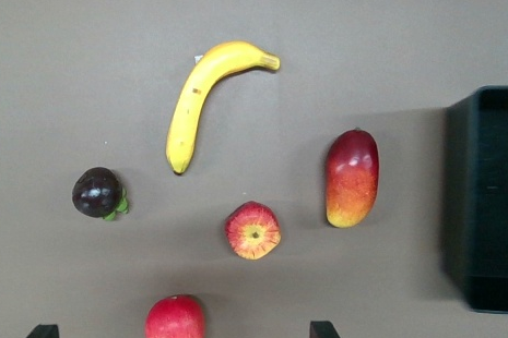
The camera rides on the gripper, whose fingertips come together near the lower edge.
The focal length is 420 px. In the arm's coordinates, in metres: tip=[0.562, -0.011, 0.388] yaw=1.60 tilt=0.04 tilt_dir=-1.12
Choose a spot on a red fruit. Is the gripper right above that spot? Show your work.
Red fruit: at (175, 325)
Going straight down, the gripper lands at: (216, 189)
Offset right in the image ≈ -0.052 m
Offset up in the image ≈ -0.156 m
Image right, in the arm's axes = (cos(yaw), sin(yaw)) = (cos(1.60), sin(1.60)) = (-0.029, 1.000)
Image up, in the arm's axes = (-sin(yaw), cos(yaw)) = (-1.000, -0.029)
Move = offset right × image right + offset up × image up = -0.052 × (-0.029, 1.000) + (-0.156) × (-1.000, -0.029) = (0.158, -0.047) m
New position = tip + move = (0.562, -0.011) + (0.158, -0.047) = (0.720, -0.058) m
Length of the move = √(0.158² + (-0.047)²) = 0.165 m
Lined up (within 0.02 m)? 0.165 ≥ 0.02, so no
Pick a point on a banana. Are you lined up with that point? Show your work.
Banana: at (231, 58)
Going straight down, the gripper lands at: (216, 189)
Offset right in the image ≈ 0.022 m
Offset up in the image ≈ 0.162 m
Image right, in the arm's axes = (cos(yaw), sin(yaw)) = (cos(1.60), sin(1.60)) = (-0.029, 1.000)
Image up, in the arm's axes = (-sin(yaw), cos(yaw)) = (-1.000, -0.029)
Move = offset right × image right + offset up × image up = 0.022 × (-0.029, 1.000) + 0.162 × (-1.000, -0.029) = (-0.163, 0.017) m
New position = tip + move = (0.562, -0.011) + (-0.163, 0.017) = (0.399, 0.006) m
Length of the move = √((-0.163)² + 0.017²) = 0.164 m
Lined up (within 0.02 m)? 0.164 ≥ 0.02, so no
